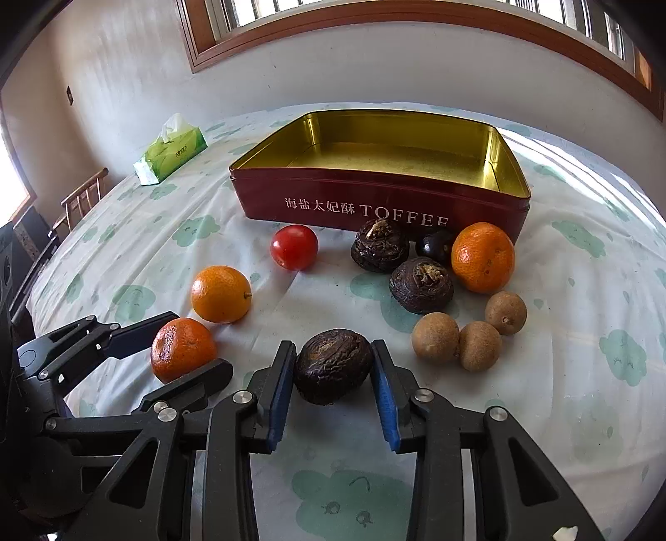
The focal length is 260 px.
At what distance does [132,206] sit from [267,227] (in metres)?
0.33

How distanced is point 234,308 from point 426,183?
0.14m

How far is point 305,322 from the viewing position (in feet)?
0.48

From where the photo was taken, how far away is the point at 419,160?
0.833 feet

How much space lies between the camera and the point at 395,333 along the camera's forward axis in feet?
0.44

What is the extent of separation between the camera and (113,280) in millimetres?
207

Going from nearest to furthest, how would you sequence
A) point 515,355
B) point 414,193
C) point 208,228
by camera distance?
1. point 515,355
2. point 414,193
3. point 208,228

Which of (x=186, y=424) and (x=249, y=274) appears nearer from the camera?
(x=186, y=424)

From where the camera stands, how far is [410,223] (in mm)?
164

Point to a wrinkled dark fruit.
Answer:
(334, 364)

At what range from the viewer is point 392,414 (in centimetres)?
7.2

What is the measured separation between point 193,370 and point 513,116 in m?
0.75

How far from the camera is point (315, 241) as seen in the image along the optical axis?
0.534 ft

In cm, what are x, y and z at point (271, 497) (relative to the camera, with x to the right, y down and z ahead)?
(-2.8, 10.0, 8.6)

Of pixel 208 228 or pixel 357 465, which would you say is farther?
pixel 208 228

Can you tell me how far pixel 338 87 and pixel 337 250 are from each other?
634 millimetres

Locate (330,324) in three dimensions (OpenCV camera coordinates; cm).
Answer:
(-0.1, 2.3, 14.3)

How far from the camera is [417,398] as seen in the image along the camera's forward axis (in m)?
0.07
